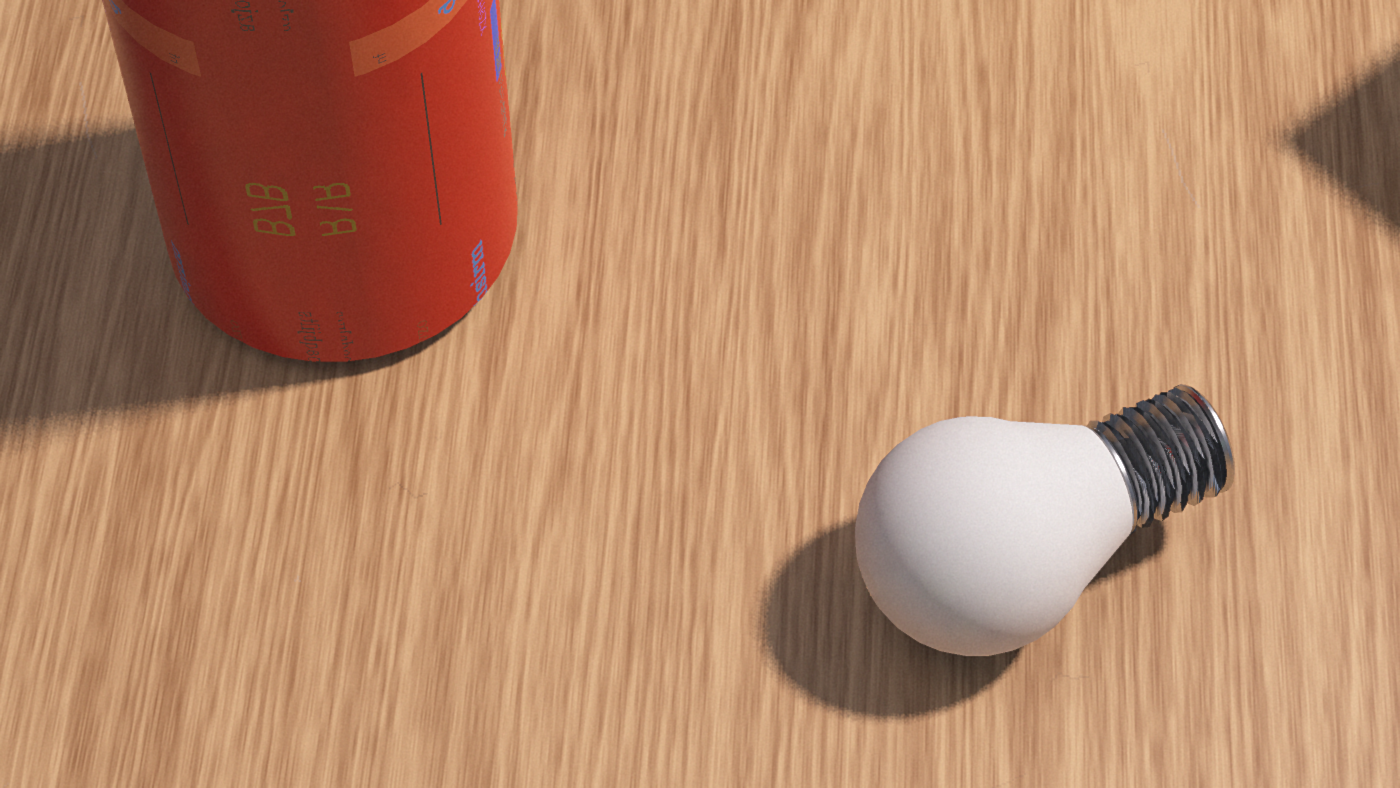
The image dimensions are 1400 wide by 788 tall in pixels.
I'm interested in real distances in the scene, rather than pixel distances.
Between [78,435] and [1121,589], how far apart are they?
0.237m

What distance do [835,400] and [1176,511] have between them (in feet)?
0.278

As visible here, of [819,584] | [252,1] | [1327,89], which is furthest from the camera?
[1327,89]

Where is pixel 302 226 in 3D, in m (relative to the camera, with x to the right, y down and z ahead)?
(-0.085, -0.036, 0.632)

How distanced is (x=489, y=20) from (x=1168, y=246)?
178 mm

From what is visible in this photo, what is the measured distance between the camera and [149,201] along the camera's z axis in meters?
0.708

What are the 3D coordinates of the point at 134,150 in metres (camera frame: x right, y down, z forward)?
(-0.137, -0.059, 0.717)

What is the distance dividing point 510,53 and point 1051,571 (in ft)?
0.692

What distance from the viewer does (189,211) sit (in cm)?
64.4

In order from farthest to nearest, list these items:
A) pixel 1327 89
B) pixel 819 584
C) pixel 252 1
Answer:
1. pixel 1327 89
2. pixel 819 584
3. pixel 252 1

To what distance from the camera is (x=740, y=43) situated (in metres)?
0.734

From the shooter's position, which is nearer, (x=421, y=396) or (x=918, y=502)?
(x=918, y=502)

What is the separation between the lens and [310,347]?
671 mm

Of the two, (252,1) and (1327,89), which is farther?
(1327,89)

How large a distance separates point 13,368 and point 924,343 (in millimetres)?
210

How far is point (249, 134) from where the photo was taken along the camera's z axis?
23.90 inches

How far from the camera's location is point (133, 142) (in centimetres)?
71.8

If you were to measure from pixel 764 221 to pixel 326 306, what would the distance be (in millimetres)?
111

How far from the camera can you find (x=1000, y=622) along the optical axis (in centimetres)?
60.9

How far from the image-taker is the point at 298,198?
62.4 cm

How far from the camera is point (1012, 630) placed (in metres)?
0.612

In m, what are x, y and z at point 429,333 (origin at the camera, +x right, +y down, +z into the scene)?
(-0.062, -0.014, 0.677)
